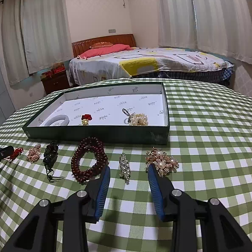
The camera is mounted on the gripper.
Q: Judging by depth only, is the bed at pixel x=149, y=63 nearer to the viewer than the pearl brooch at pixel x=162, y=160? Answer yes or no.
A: No
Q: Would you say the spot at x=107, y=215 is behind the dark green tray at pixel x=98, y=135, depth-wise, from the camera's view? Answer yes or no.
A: No
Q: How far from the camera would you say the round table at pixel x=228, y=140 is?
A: 17.9 cm
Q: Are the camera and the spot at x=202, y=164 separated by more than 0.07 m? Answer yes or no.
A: Yes
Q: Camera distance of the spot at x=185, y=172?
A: 14.9 cm
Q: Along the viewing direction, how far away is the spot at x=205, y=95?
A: 33.7 cm
